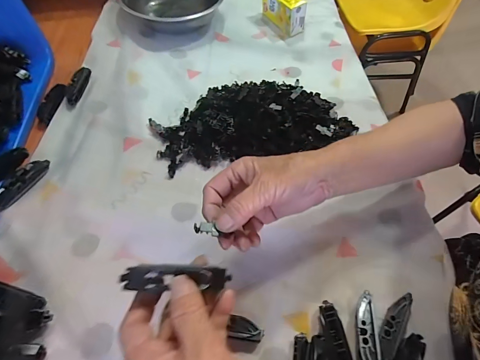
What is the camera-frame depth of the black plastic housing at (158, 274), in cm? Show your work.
Opposite edges: (119, 278), (231, 277)
Actual size across the view ≈ 8.8 cm
Size in the image = √((231 − 119)² + (278 − 277)²) = 112 px
Focal length ≈ 280 px
Depth = focal length × actual size / size in the image = 280 × 8.8 / 112 = 22.0 cm
